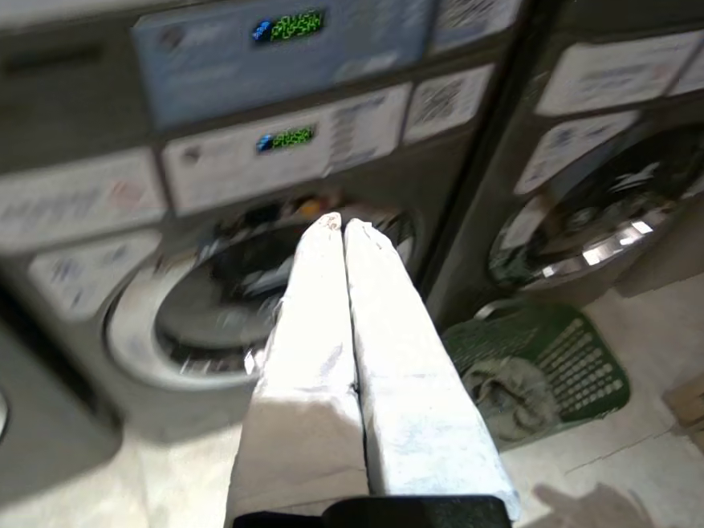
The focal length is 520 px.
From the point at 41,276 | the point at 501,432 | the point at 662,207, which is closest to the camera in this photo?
the point at 41,276

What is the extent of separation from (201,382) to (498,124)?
0.695m

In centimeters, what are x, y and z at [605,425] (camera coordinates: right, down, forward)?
(66.6, 43.0, 146.0)

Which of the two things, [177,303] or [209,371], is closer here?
[177,303]

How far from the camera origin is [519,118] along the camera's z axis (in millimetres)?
782

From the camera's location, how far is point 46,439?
0.977 m

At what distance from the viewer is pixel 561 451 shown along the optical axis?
55.47 inches

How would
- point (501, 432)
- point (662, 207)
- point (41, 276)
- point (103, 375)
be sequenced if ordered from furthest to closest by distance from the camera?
point (501, 432), point (662, 207), point (103, 375), point (41, 276)

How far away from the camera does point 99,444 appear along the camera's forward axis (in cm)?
114.0

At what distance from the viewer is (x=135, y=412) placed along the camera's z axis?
1.036 meters

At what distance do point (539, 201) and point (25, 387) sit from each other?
3.066ft

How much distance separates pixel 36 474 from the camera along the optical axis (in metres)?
1.076

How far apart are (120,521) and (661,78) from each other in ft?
4.468

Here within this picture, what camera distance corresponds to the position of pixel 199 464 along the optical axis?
127.0 centimetres

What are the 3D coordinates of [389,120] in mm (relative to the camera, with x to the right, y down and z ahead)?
(43, -172, 641)

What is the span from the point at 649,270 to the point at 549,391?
0.510 meters

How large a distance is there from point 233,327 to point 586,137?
2.125 feet

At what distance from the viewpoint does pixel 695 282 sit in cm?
176.4

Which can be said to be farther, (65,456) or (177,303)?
(65,456)

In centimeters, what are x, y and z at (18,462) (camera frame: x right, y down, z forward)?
(-68.1, 40.7, 99.6)

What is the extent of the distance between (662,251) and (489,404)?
669 millimetres

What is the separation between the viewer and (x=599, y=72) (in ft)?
2.373

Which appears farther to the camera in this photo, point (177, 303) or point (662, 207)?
point (662, 207)
